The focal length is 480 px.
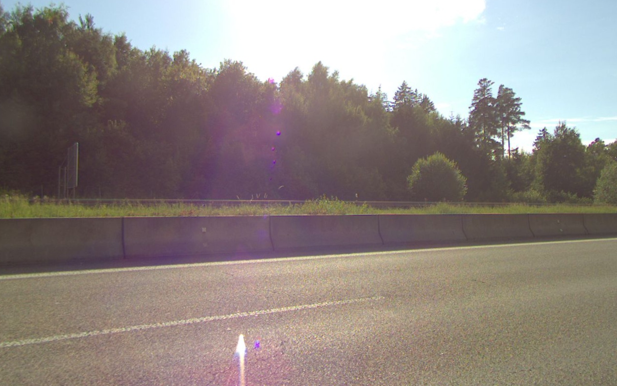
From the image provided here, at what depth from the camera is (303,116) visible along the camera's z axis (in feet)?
188

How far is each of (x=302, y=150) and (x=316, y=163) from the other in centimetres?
242

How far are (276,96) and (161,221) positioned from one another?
5070 cm

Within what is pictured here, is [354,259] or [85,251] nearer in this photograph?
[85,251]

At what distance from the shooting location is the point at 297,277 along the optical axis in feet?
26.2

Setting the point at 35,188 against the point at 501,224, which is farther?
the point at 35,188

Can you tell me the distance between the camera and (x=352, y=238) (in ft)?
42.5

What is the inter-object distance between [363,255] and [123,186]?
33197 mm

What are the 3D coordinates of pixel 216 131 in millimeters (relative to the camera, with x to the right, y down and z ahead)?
(-9993, -6375, 51573)

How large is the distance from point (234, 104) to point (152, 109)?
912 cm

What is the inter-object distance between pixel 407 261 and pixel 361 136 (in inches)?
2165

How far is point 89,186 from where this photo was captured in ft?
125

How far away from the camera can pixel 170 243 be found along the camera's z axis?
1013 centimetres

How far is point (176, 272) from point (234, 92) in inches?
1974

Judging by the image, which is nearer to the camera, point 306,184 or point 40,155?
point 40,155

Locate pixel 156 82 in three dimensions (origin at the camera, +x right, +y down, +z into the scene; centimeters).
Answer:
(-1681, -1166, 5175)

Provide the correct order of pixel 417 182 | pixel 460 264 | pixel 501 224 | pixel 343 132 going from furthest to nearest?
pixel 343 132 > pixel 417 182 > pixel 501 224 > pixel 460 264

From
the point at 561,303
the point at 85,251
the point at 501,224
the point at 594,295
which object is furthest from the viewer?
the point at 501,224

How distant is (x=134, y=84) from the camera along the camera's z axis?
52162 mm

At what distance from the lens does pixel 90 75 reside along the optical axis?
134 ft

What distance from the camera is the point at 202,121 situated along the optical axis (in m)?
51.7

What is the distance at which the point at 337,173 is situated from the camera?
53.1 m

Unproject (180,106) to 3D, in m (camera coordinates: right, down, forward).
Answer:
(-13.41, -8.69, 49.28)
